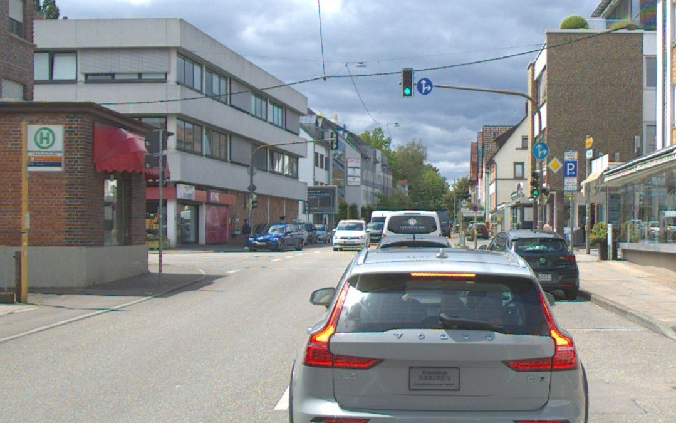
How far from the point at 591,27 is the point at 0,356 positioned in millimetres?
44733

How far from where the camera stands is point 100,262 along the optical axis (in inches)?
1010

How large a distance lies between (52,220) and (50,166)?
396cm

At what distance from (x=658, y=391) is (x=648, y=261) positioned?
2054 cm

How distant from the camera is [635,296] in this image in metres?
20.5

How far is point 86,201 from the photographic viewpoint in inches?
982

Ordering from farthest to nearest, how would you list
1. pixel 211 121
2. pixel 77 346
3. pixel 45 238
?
pixel 211 121
pixel 45 238
pixel 77 346

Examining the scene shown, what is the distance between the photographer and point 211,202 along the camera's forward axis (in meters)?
64.2

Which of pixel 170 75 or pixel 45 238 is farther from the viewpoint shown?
pixel 170 75

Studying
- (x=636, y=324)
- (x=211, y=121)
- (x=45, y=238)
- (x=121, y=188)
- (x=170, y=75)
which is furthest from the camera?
(x=211, y=121)

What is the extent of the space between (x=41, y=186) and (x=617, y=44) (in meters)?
35.7

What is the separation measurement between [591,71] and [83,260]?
114 feet

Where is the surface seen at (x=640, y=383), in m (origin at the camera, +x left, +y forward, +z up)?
(-3.25, 10.56, -1.77)

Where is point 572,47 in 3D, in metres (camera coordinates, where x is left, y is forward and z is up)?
(-12.32, 52.48, 8.22)

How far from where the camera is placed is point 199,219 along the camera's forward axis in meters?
64.0

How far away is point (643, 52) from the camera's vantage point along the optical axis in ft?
171

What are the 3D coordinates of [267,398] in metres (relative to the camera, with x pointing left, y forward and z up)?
(0.69, 10.02, -1.74)

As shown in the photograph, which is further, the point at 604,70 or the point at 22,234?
the point at 604,70

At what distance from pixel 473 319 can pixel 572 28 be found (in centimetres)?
4833

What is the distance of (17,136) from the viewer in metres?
25.0

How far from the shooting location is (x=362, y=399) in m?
5.61

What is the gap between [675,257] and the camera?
84.7ft

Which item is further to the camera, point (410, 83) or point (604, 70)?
point (604, 70)
